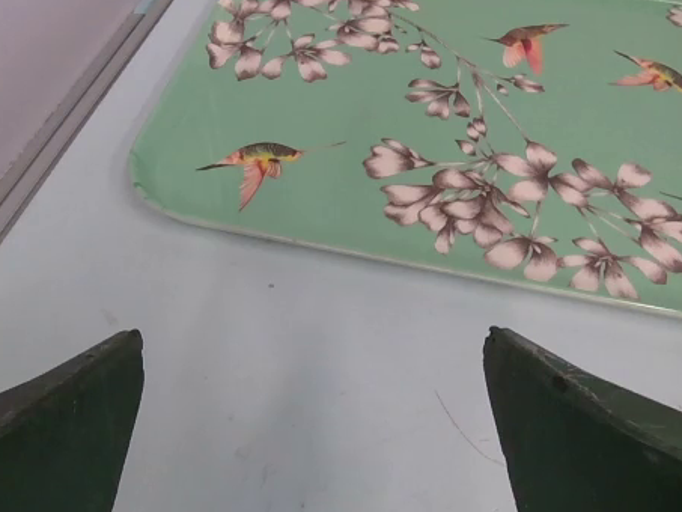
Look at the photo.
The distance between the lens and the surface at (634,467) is 0.080 m.
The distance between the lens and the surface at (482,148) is 0.345 m.
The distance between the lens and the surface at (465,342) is 0.273 m.
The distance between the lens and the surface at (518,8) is 0.435 m.
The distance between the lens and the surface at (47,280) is 0.284 m.
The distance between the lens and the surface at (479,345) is 0.273 m.
